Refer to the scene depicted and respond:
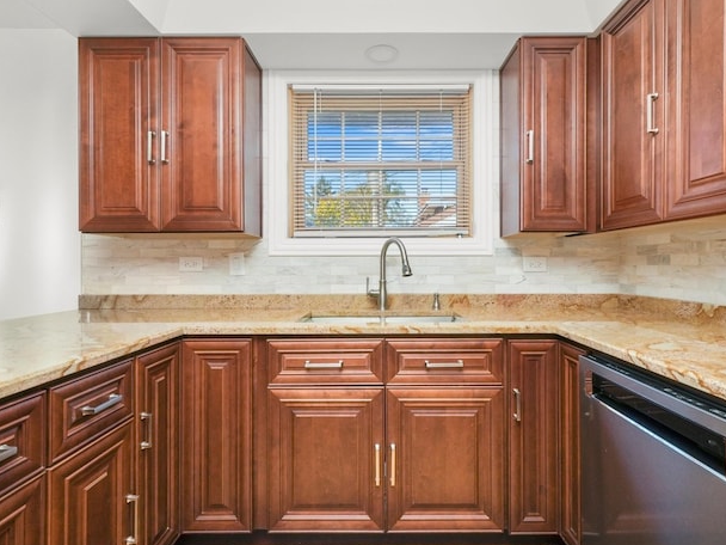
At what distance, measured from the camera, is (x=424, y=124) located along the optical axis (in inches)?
99.1

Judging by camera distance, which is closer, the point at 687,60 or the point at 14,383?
the point at 14,383

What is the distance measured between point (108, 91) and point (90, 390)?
1.43 metres

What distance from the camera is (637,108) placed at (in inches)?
66.7

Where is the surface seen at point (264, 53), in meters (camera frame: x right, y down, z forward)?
(-0.47, -1.05, 2.19)

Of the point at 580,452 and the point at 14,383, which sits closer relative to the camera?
the point at 14,383

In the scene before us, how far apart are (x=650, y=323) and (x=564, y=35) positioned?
1.30m

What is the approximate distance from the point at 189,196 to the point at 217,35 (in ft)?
2.36

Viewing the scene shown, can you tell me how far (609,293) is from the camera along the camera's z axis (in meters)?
2.39

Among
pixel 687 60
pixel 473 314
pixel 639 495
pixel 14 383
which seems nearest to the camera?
pixel 14 383

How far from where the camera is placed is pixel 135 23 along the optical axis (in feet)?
6.32

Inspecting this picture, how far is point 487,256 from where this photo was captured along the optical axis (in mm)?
2411

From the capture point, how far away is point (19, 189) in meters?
2.25

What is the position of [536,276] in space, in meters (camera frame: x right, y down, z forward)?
(0.92, 0.02, 2.41)

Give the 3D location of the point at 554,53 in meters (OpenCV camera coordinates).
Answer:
(0.86, -0.98, 2.03)

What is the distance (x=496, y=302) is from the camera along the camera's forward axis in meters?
2.38

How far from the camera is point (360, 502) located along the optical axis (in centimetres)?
180

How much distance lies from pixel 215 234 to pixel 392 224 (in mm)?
930

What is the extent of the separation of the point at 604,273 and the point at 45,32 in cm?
311

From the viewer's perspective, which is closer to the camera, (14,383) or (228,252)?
(14,383)

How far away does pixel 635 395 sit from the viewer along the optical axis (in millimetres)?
1222

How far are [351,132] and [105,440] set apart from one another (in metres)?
1.87

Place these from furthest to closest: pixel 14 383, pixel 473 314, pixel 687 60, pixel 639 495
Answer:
pixel 473 314 → pixel 687 60 → pixel 639 495 → pixel 14 383
